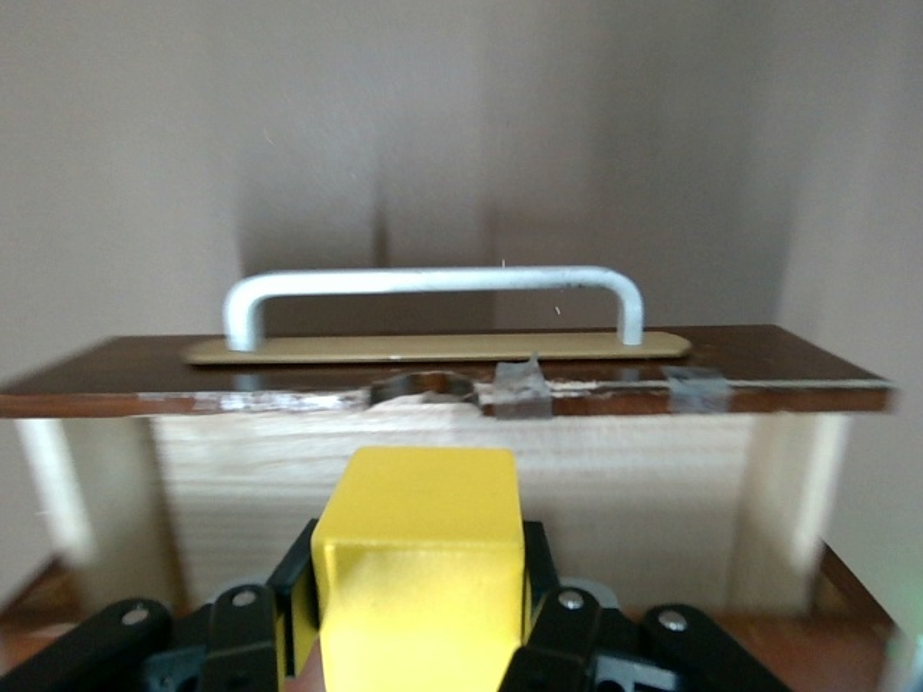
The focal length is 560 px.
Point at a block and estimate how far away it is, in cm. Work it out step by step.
Position in the image: (417, 568)
Edge pixels: (315, 569), (525, 569)
Size in the image = 525 - 315 = 210 px
Actual size ≈ 4.9 cm
Distance from the camera = focal length * actual size / size in the image = 560 * 4.9 / 210 = 13.1 cm
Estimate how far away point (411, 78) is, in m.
0.33
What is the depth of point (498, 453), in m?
0.17
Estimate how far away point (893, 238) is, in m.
0.36
